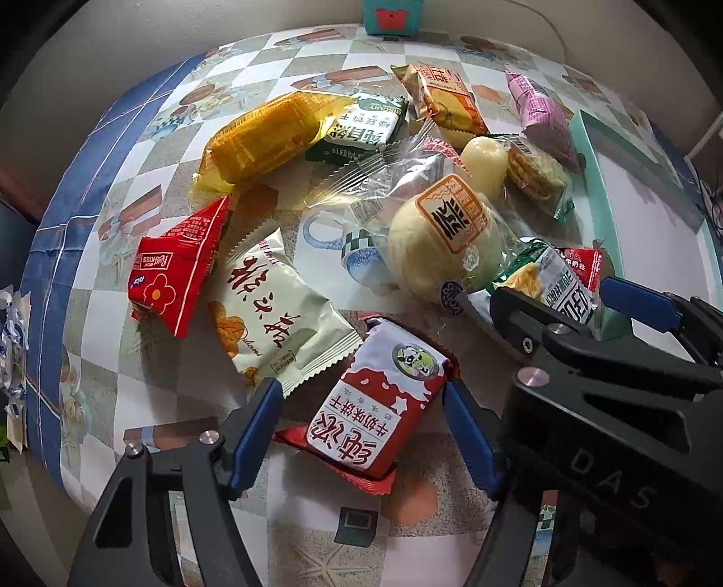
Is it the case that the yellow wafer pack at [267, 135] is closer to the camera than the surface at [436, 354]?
no
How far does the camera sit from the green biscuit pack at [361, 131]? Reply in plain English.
From the look of it, the green biscuit pack at [361, 131] is 14.8 centimetres from the camera.
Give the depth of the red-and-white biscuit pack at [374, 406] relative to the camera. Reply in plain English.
Seen from the camera, the red-and-white biscuit pack at [374, 406] lies at a depth of 11.0 centimetres.
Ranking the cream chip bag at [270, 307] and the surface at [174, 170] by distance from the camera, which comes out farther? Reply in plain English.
Of the cream chip bag at [270, 307] and the surface at [174, 170], the more remote from the camera is the surface at [174, 170].
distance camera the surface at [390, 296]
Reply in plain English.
The surface at [390, 296] lies at roughly 14.7 centimetres from the camera.
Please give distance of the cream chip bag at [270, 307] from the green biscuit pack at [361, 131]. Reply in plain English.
The green biscuit pack at [361, 131] lies at a distance from the cream chip bag at [270, 307] of about 12.1 centimetres.
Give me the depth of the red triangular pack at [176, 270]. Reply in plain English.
The distance between the lens and the red triangular pack at [176, 270] is 11.2 centimetres.
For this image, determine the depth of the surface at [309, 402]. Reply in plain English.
Along the camera's viewing axis, the surface at [309, 402] is 13.5 centimetres out.
